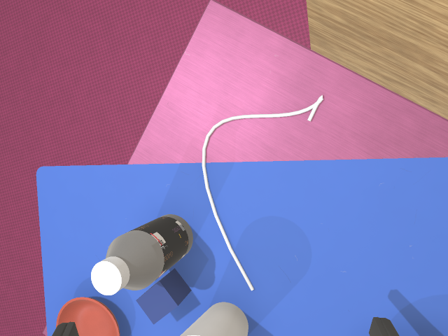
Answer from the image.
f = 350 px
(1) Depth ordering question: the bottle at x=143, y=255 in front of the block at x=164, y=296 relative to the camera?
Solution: Yep.
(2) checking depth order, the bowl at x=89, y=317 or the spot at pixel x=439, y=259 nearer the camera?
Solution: spot at pixel x=439, y=259
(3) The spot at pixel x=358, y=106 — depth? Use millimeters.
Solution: 359
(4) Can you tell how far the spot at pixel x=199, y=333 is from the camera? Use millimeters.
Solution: 325
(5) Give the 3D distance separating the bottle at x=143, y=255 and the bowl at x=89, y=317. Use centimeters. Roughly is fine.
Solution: 21
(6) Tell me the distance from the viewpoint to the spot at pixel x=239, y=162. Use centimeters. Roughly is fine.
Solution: 40
